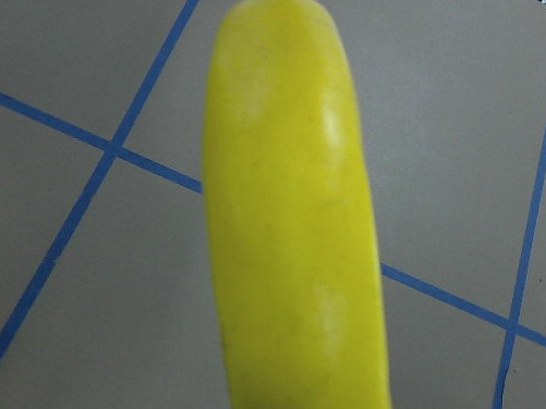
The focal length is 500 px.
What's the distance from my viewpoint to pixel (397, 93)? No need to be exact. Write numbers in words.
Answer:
fifty-two centimetres
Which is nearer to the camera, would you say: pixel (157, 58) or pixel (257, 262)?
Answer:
pixel (257, 262)
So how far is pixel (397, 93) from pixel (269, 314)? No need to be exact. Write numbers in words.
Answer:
forty-five centimetres
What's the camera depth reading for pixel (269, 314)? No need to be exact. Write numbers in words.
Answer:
ten centimetres
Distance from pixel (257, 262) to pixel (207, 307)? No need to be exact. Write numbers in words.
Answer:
thirty-one centimetres
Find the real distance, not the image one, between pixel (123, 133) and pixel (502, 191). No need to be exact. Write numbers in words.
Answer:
thirty-seven centimetres
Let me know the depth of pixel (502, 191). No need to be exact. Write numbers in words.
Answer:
fifty-one centimetres
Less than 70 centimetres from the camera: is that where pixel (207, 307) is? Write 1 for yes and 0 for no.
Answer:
1
